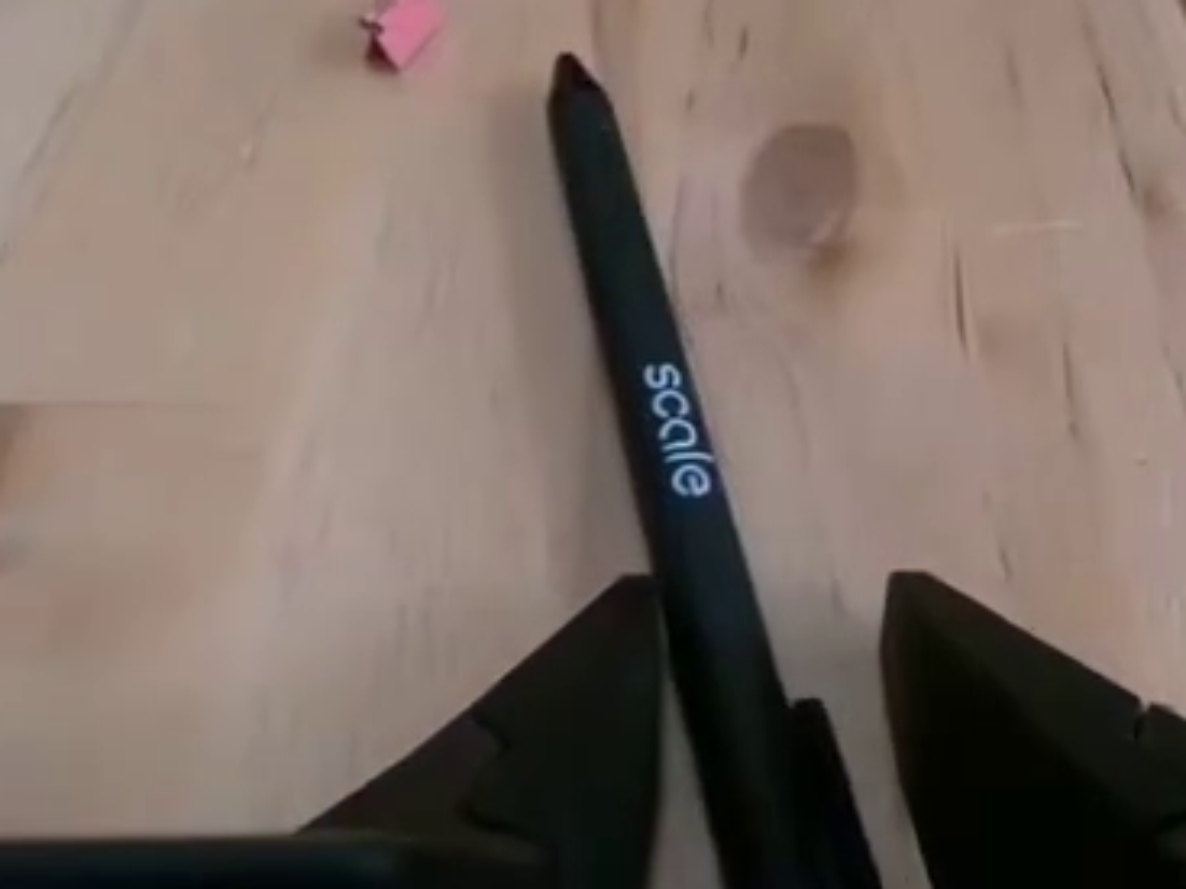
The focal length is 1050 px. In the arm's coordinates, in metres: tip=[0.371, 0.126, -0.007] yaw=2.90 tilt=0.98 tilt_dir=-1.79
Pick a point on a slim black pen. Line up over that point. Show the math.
Slim black pen: at (664, 438)
Going straight down, the gripper lands at: (795, 634)
Gap right in the image ≈ -0.014 m
Gap up in the image ≈ 0.020 m
Image right, in the arm's axes = (cos(yaw), sin(yaw)) = (cos(2.90), sin(2.90)) = (-0.971, 0.239)
Image up, in the arm's axes = (-sin(yaw), cos(yaw)) = (-0.239, -0.971)
Move = gap right × image right + gap up × image up = -0.014 × (-0.971, 0.239) + 0.020 × (-0.239, -0.971) = (0.009, -0.023) m
Target = tip + move = (0.371, 0.126) + (0.009, -0.023) = (0.380, 0.103) m
Distance to move = √(0.009² + (-0.023)²) = 0.025 m
Lined up to begin with (within 0.02 m)? 0.025 ≥ 0.02, so no
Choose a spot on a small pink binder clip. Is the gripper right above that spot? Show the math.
Small pink binder clip: at (402, 17)
Going straight down, the gripper lands at: (795, 634)
Gap right in the image ≈ -0.059 m
Gap up in the image ≈ 0.105 m
Image right, in the arm's axes = (cos(yaw), sin(yaw)) = (cos(2.90), sin(2.90)) = (-0.971, 0.239)
Image up, in the arm's axes = (-sin(yaw), cos(yaw)) = (-0.239, -0.971)
Move = gap right × image right + gap up × image up = -0.059 × (-0.971, 0.239) + 0.105 × (-0.239, -0.971) = (0.032, -0.116) m
Target = tip + move = (0.371, 0.126) + (0.032, -0.116) = (0.403, 0.010) m
Distance to move = √(0.032² + (-0.116)²) = 0.120 m
Lined up (within 0.02 m)? 0.120 ≥ 0.02, so no
